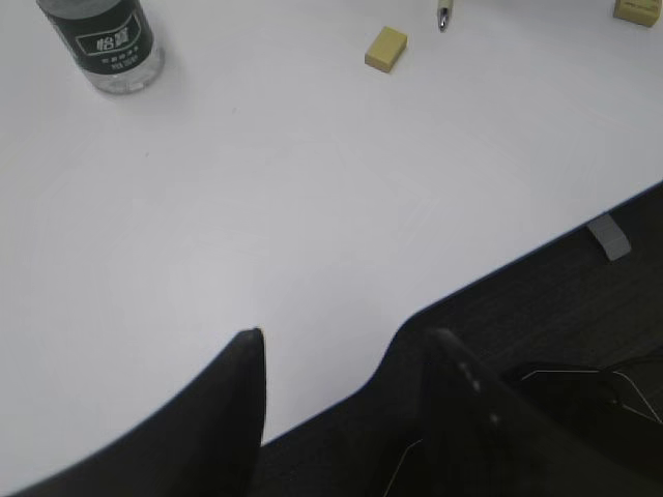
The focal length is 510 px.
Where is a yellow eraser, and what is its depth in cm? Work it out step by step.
Location: (390, 44)
Opposite edges: (374, 67), (398, 31)
Span in pixels = sqrt((398 - 374)^2 + (67 - 31)^2) = 43 px
Physical span: about 3.4 cm
Depth = focal length * physical span / span in pixels = 510 * 3.4 / 43 = 40.3 cm
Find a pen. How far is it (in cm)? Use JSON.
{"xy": [442, 23], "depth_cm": 40.7}
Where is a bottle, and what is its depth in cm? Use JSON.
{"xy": [107, 35], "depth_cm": 32.2}
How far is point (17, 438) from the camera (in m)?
0.286
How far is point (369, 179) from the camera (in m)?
0.353
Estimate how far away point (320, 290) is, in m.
0.322
